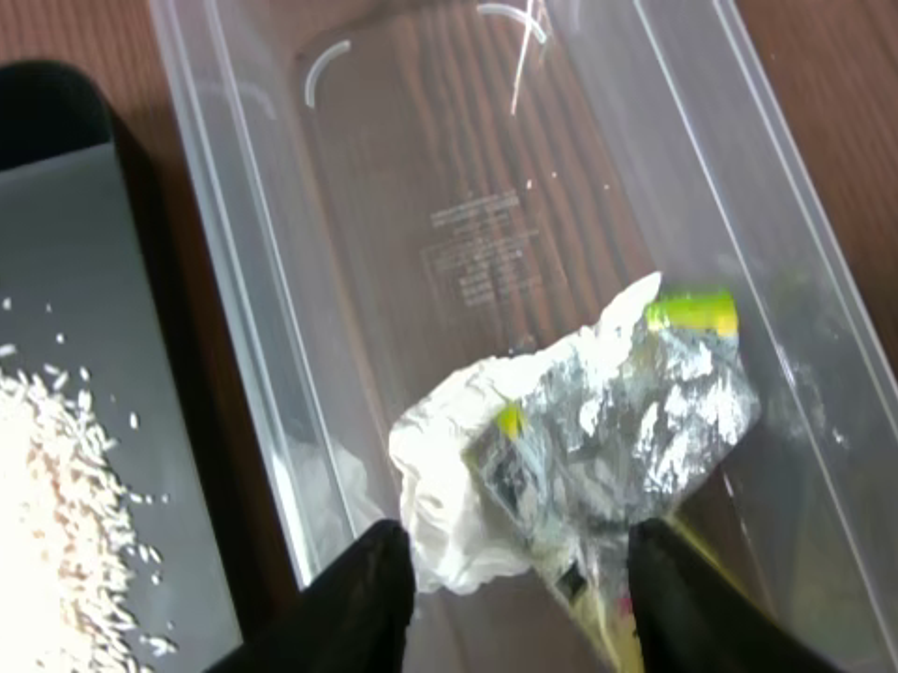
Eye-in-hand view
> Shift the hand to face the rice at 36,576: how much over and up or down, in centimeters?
16.3 to the left and 9.2 down
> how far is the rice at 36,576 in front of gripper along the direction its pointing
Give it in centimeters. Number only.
7.8
